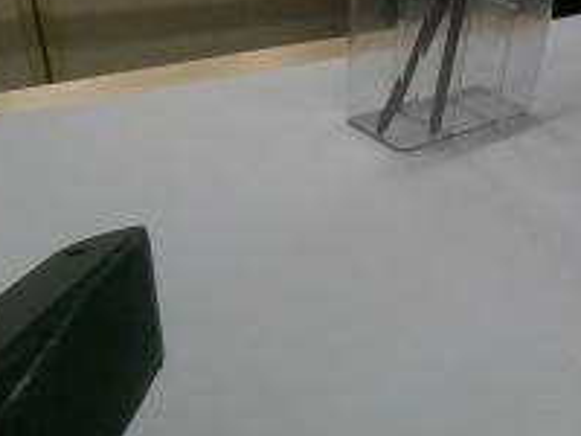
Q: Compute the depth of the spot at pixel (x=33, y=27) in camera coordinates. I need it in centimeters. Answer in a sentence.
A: The spot at pixel (x=33, y=27) lies at roughly 141.7 centimeters from the camera.
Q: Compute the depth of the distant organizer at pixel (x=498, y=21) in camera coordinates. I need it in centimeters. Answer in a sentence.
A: The distant organizer at pixel (x=498, y=21) lies at roughly 35.9 centimeters from the camera.
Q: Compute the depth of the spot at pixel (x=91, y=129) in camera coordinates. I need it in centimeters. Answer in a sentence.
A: The spot at pixel (x=91, y=129) lies at roughly 39.0 centimeters from the camera.
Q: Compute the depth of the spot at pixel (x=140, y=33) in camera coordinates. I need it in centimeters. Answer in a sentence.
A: The spot at pixel (x=140, y=33) lies at roughly 154.8 centimeters from the camera.
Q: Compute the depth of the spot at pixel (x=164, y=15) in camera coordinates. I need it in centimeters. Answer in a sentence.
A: The spot at pixel (x=164, y=15) lies at roughly 155.7 centimeters from the camera.
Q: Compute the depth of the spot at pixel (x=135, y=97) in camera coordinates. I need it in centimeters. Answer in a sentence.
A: The spot at pixel (x=135, y=97) lies at roughly 43.3 centimeters from the camera.
